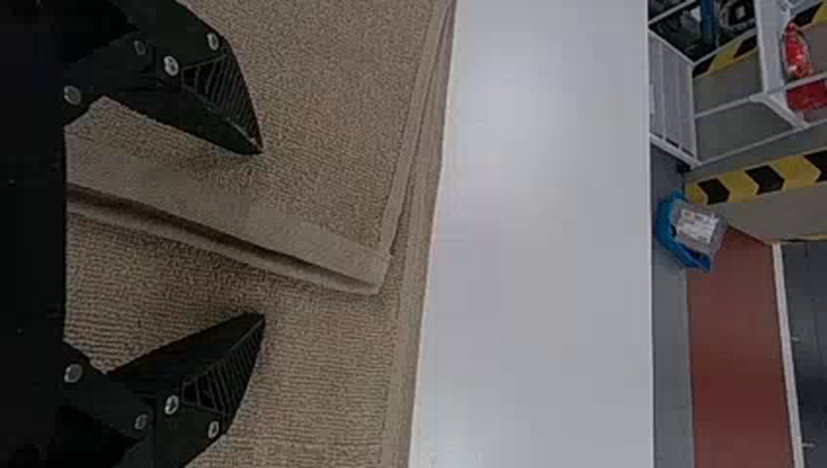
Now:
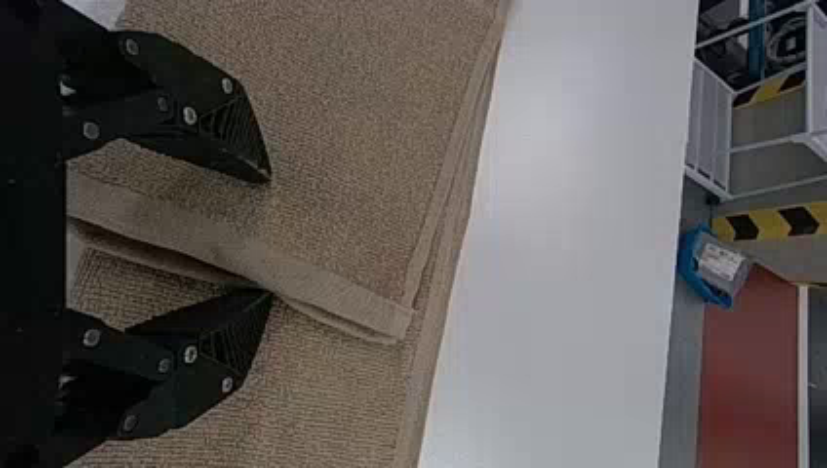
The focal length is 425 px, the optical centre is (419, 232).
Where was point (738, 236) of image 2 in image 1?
[710, 200]
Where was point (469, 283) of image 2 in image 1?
[450, 207]
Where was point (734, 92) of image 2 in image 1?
[692, 63]
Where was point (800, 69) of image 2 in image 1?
[751, 35]
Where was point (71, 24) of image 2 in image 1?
out of view
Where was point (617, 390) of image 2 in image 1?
[606, 310]
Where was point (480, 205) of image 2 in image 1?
[454, 132]
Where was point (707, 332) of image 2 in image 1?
[691, 296]
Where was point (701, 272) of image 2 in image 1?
[679, 237]
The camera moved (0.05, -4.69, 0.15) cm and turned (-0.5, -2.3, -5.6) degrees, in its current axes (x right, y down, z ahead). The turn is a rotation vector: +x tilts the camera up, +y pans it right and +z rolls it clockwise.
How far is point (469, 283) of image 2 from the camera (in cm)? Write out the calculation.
In image 1: (450, 207)
Lens distortion: small
With the camera's turn undone = (450, 207) rotated by (0.5, 2.3, 5.6) degrees = (470, 207)
Parallax in y = 207 - 283 = -76 px
Pixels from centre = 207 - 232 = -25 px
Depth = (focal length * move down - pixels from centre * move ahead) / parallax = (425 * (-4.69) - (-25) * 0.15) / (-76) = (-1993.25 - (-3.75)) / (-76) = -1989.5 / (-76) = 26.2 cm
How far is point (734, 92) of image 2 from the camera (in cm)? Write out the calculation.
In image 1: (692, 63)
Lens distortion: small
With the camera's turn undone = (692, 63) rotated by (0.5, 2.3, 5.6) degrees = (734, 83)
Parallax in y = 83 - 92 = -9 px, too small to triangulate
Depth: about 196.4 cm
